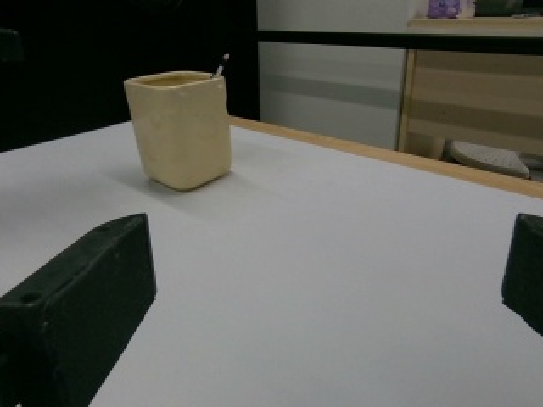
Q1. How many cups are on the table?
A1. Just one

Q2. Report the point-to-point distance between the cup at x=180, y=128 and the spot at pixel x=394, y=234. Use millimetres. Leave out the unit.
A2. 224

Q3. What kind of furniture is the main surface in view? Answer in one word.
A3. Table

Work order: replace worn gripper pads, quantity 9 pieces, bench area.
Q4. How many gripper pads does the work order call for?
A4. 9 pieces

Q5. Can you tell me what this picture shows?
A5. A cream-coloured cup with a thin stick poking out of it stands on a white tabletop, with dark gripper fingers at the left and right edges.

